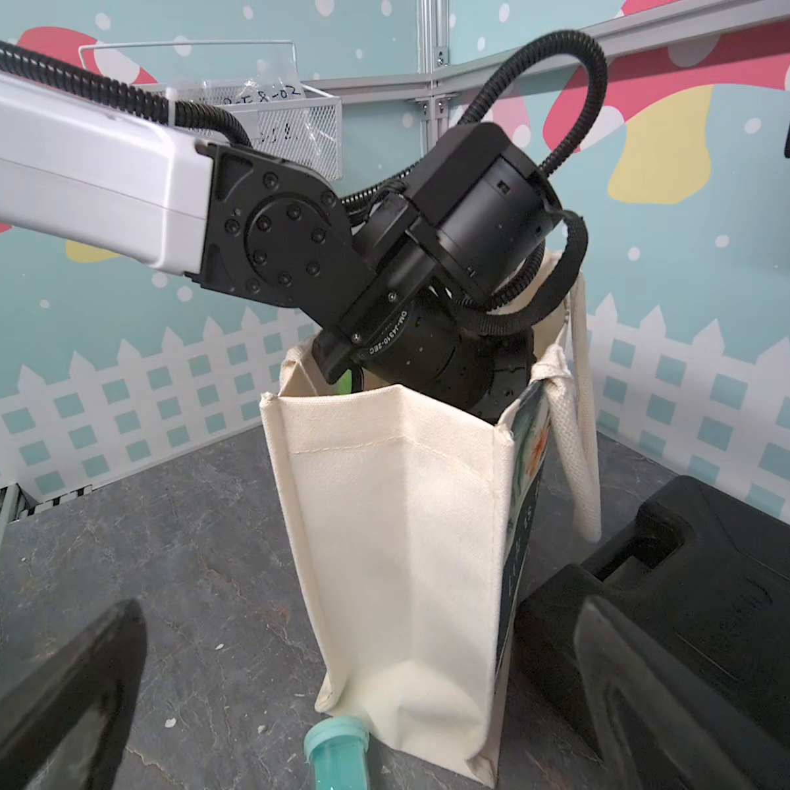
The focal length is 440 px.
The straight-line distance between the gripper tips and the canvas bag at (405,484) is 5 in.
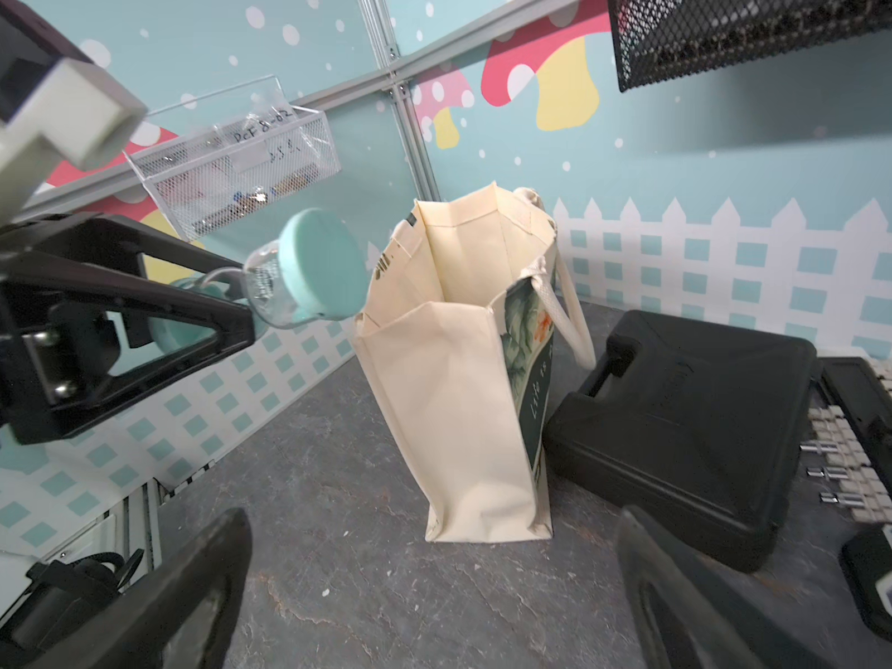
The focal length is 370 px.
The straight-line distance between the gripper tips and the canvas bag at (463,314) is 7 in.
